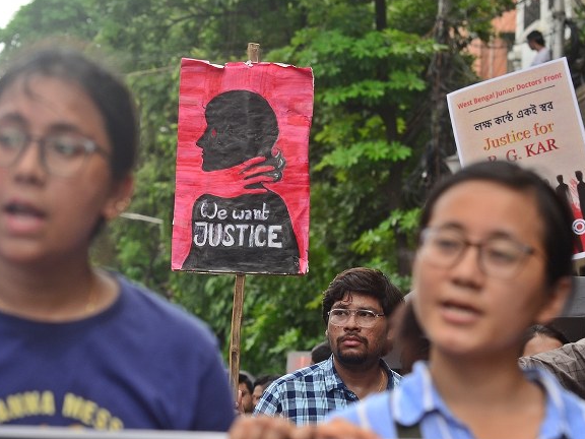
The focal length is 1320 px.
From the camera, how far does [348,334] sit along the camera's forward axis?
19.3 ft

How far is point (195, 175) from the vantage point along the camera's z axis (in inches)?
162

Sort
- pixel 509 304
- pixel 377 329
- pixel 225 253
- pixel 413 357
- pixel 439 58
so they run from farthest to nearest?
pixel 439 58 > pixel 377 329 > pixel 225 253 > pixel 413 357 > pixel 509 304

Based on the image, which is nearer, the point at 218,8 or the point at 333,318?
the point at 333,318

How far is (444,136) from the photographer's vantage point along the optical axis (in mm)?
15136

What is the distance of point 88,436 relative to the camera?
7.27 feet

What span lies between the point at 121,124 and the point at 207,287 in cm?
944

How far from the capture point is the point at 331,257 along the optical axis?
55.0 ft

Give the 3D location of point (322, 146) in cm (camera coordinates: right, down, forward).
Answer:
(40, -97, 1777)

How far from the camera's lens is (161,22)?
1830 centimetres

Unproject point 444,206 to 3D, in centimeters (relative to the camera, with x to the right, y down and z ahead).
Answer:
(29, -2, 253)

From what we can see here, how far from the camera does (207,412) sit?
256cm

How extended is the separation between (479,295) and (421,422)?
26cm

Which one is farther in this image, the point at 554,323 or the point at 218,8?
the point at 218,8

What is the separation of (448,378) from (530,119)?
382cm

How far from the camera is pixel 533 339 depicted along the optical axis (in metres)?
5.78

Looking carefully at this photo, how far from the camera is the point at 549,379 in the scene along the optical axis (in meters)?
2.58

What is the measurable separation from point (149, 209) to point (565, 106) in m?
12.3

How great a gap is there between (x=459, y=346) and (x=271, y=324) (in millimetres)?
13499

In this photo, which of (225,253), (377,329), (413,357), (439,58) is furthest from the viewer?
(439,58)

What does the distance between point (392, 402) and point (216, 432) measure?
35 cm

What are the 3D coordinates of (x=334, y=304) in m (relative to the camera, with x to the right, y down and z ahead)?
(0.19, 0.39, 6.07)

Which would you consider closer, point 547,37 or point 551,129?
point 551,129
